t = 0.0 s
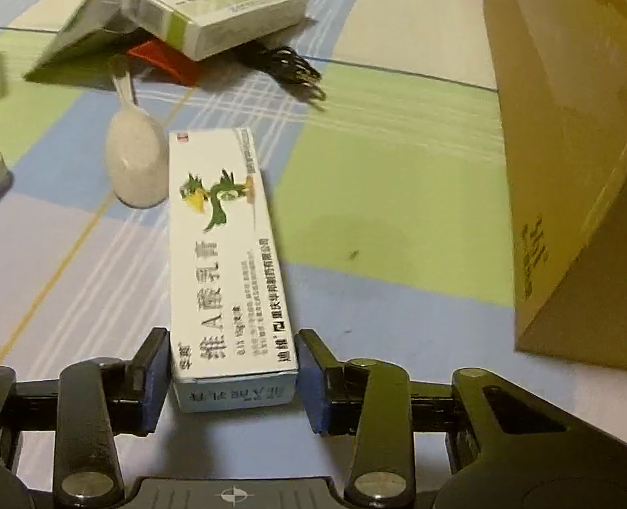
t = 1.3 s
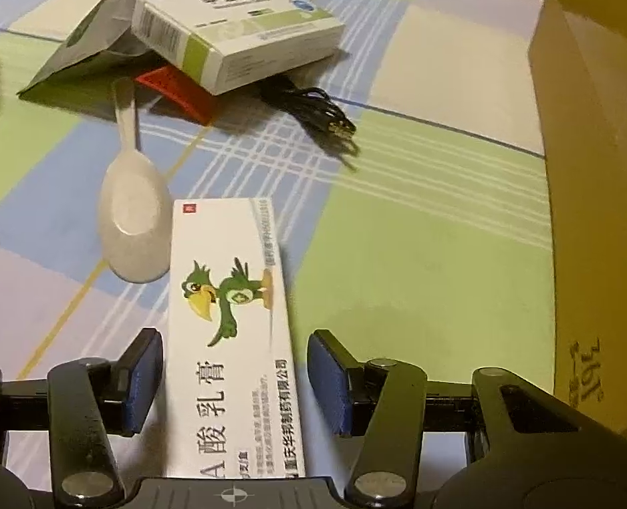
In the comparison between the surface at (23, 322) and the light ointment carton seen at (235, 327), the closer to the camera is the light ointment carton seen at (235, 327).
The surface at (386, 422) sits 7.8 cm from the camera.
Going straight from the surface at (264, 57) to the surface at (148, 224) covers 12.0 cm.
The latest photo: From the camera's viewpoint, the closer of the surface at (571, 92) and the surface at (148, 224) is the surface at (148, 224).
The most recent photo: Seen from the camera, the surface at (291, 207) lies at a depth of 23.3 cm.
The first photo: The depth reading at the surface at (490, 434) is 7.2 cm.
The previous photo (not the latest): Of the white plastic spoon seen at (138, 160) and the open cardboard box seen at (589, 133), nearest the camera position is the open cardboard box.
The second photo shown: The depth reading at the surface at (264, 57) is 25.6 cm.
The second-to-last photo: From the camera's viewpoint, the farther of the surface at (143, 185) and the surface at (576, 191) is the surface at (143, 185).
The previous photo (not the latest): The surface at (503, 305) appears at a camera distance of 20.8 cm.
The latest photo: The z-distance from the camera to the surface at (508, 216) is 24.8 cm.
